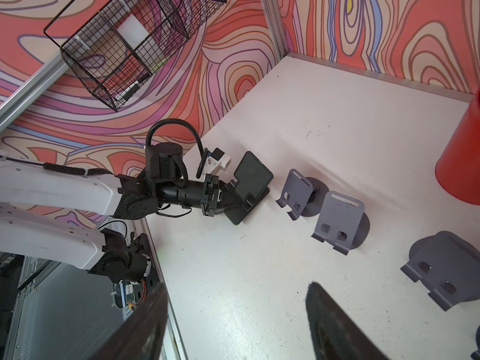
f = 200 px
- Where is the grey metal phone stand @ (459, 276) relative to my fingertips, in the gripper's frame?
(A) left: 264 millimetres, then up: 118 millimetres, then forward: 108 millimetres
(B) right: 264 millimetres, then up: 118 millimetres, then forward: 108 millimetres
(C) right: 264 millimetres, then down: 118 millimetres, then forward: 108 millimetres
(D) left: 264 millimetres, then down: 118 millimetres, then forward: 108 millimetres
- C
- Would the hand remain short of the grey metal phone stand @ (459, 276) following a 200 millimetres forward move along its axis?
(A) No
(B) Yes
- A
